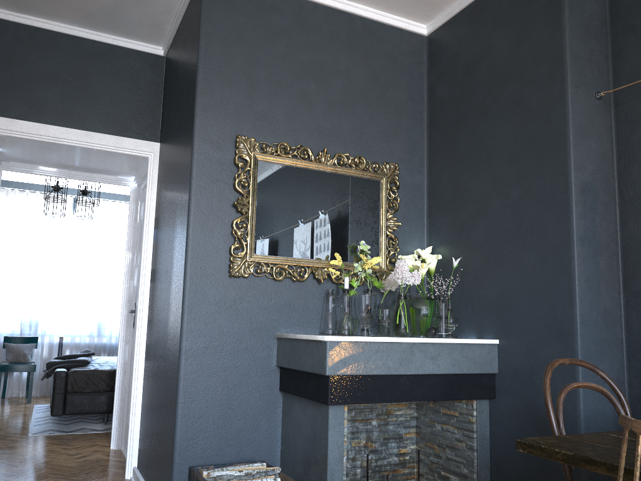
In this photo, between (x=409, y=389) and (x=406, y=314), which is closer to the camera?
(x=409, y=389)

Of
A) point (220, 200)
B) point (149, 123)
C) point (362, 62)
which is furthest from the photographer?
point (149, 123)

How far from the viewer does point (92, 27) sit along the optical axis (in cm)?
380

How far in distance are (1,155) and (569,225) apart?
394cm

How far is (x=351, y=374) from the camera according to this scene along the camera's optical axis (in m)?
2.49

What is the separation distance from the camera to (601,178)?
8.61ft

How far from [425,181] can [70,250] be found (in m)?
6.38

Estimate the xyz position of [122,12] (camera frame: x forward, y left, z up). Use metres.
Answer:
(3.61, 1.29, 1.54)

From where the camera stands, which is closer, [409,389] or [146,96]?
[409,389]

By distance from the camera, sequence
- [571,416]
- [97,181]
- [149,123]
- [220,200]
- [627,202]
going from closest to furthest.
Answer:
[571,416] < [627,202] < [220,200] < [149,123] < [97,181]

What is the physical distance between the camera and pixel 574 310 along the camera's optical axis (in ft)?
8.10

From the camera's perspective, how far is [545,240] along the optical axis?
2.65 metres

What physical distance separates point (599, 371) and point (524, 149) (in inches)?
48.8

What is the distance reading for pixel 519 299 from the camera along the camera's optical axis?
9.07 ft

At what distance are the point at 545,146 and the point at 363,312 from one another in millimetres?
1237

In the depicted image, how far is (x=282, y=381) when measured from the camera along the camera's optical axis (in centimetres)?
294

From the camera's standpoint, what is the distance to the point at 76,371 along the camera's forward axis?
5243 millimetres

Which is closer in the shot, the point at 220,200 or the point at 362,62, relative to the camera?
the point at 220,200

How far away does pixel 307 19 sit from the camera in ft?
10.9

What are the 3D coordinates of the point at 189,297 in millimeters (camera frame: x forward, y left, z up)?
(2813, 661, -245)

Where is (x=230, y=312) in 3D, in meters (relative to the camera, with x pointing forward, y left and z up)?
(2.89, 0.47, -0.33)

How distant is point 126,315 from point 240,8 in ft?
8.78

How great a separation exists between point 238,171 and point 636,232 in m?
1.96
